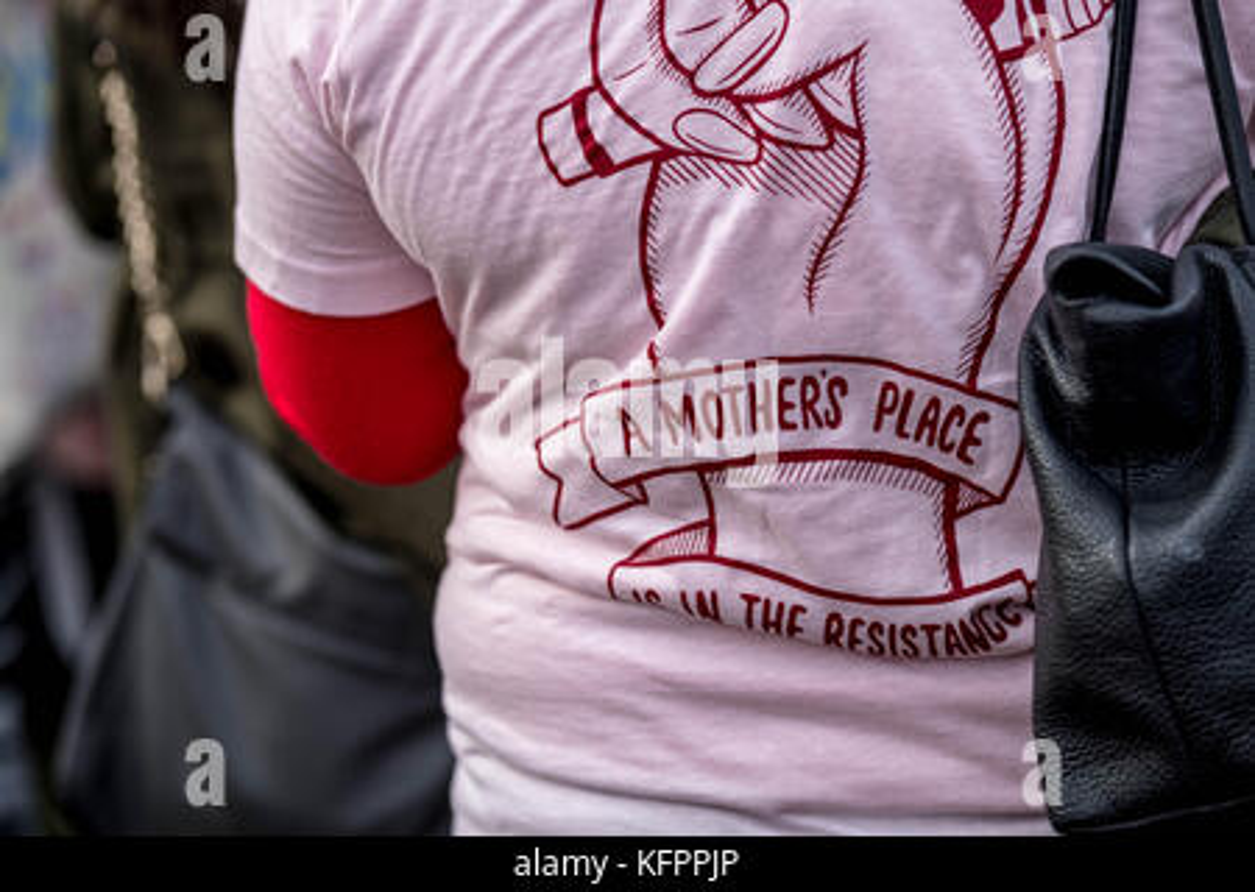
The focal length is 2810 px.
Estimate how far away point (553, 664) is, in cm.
131.7
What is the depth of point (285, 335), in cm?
134.7
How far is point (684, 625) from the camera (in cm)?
129.1
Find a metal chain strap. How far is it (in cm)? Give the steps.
Pixel: (140, 235)
Endpoints: (107, 43), (165, 397)
Span in the image = √((165 − 107)² + (397 − 43)²) = 359 px
Real span ≈ 24.0 cm
Distance = focal length × real span ÷ span in the image = 2810 × 24.0 ÷ 359 = 187.9 cm
